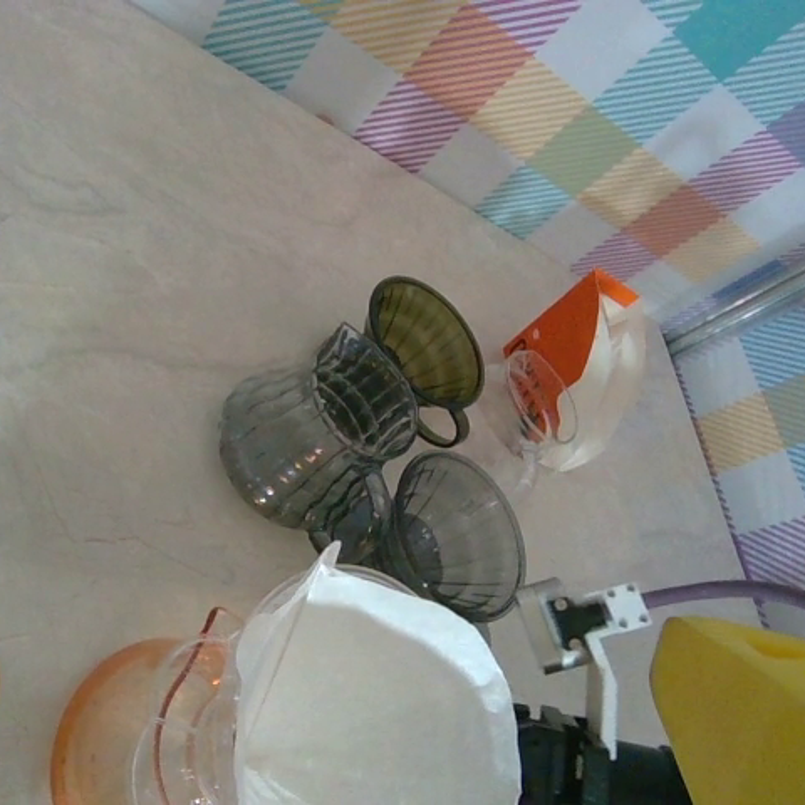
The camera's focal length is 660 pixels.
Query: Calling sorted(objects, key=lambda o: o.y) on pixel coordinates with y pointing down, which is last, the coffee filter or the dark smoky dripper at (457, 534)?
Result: the coffee filter
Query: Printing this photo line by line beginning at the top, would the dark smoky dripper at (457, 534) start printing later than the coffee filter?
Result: no
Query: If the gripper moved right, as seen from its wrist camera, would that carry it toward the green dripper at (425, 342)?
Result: yes
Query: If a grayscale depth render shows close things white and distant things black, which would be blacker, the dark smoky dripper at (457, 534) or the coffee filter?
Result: the dark smoky dripper
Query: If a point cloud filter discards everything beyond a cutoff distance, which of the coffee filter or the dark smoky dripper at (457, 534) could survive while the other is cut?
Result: the coffee filter
